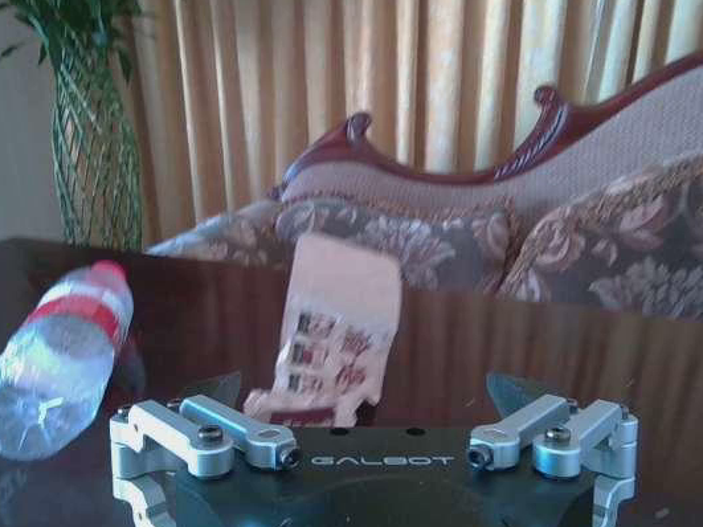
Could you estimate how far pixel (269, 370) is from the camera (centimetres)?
It's 36.2 cm away.
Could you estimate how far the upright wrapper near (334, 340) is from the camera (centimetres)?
It's 32.0 cm away.
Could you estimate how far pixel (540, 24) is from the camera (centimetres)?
It's 185.7 cm away.
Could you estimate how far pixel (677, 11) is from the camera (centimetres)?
It's 175.7 cm away.
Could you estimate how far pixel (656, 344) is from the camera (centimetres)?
It's 38.9 cm away.
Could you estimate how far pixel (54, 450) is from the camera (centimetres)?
It's 27.0 cm away.
